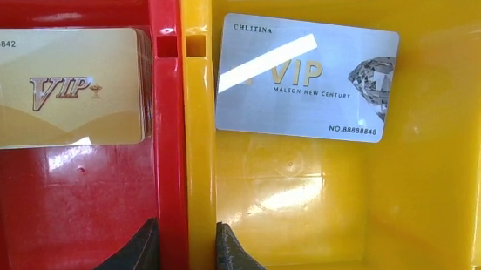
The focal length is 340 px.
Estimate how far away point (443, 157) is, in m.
0.151
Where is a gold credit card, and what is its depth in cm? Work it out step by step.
Position in the image: (34, 88)
Edges: (49, 28), (50, 145)
Apparent size = √((50 − 49)² + (145 − 28)²) = 117 px
Physical size ≈ 5.4 cm
Depth = focal length × physical size / apparent size = 340 × 5.4 / 117 = 15.7 cm
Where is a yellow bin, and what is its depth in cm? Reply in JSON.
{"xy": [342, 219], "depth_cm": 20.2}
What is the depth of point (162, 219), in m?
0.121
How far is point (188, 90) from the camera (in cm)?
11.4
